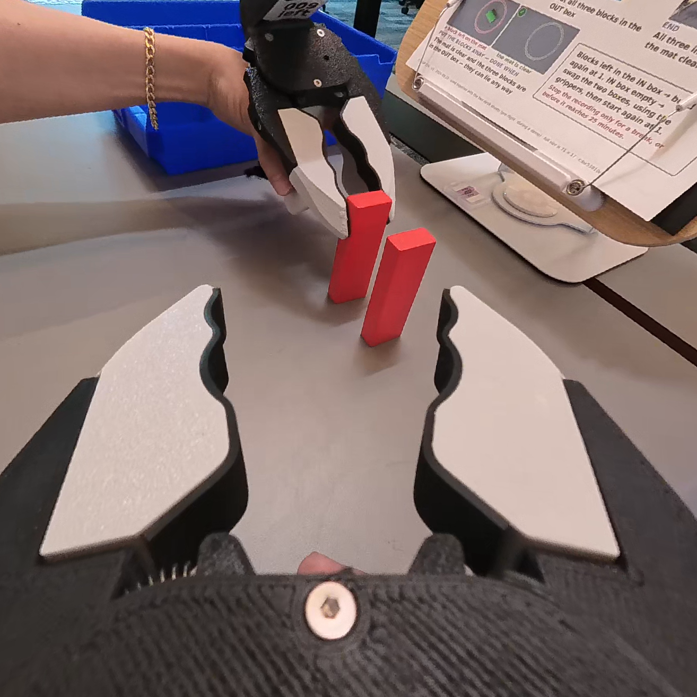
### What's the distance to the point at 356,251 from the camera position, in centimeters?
30.2

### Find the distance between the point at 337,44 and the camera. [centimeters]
28.7

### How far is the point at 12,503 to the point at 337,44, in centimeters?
33.1

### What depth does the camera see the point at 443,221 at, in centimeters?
43.9

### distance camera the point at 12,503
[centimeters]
6.5

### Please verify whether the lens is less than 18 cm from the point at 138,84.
No

